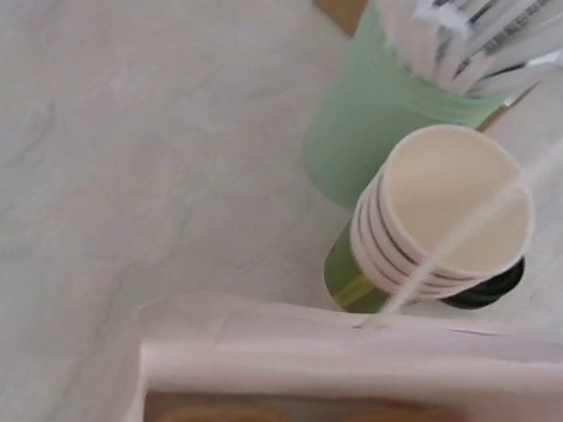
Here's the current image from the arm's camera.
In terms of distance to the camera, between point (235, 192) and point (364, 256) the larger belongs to point (235, 192).
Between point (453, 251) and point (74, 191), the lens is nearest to point (453, 251).
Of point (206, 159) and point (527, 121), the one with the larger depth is point (527, 121).
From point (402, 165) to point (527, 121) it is thirty-one centimetres.
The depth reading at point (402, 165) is thirty centimetres.
